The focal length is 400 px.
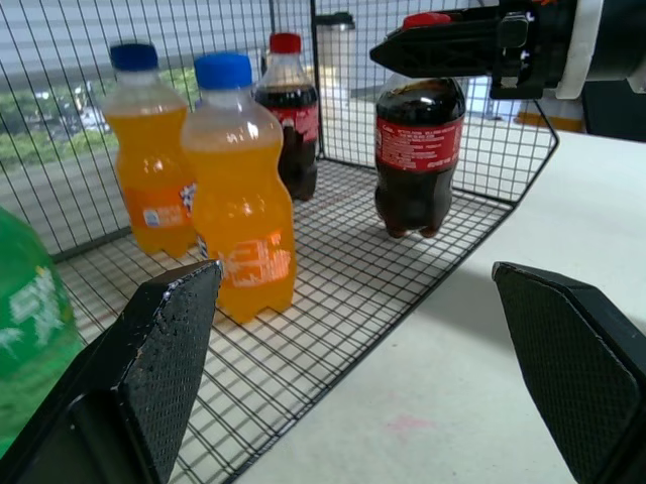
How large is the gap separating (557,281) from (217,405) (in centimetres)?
18.9

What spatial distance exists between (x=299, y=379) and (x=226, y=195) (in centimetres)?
11.4

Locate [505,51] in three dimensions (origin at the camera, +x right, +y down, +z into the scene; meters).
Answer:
(0.094, -0.099, 0.203)

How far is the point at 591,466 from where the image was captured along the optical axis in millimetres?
67

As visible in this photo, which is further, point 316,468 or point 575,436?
point 316,468

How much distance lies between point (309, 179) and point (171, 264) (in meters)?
0.151

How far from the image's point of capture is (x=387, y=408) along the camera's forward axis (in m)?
0.210

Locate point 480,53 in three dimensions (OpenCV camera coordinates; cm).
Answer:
(8.5, -10.2, 21.1)

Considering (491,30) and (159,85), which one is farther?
(159,85)

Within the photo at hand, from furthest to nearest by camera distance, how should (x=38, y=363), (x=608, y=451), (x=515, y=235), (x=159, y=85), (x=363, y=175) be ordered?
1. (x=363, y=175)
2. (x=515, y=235)
3. (x=159, y=85)
4. (x=38, y=363)
5. (x=608, y=451)

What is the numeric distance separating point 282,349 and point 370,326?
60 mm

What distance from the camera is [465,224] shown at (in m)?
0.378

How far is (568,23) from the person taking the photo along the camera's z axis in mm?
189

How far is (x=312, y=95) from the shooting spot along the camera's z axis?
0.366m

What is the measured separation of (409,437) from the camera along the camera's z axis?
7.74 inches

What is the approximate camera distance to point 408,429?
0.200 m

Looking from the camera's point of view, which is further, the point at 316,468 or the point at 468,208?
the point at 468,208

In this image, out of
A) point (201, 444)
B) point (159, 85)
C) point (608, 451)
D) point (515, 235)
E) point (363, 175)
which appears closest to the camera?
point (608, 451)

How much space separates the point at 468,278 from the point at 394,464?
0.164 meters

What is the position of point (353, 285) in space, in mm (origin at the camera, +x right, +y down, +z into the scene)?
(24, 33, 304)

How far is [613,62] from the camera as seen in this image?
0.640 ft

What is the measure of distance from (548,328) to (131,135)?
0.939ft

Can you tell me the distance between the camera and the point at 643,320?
261 millimetres
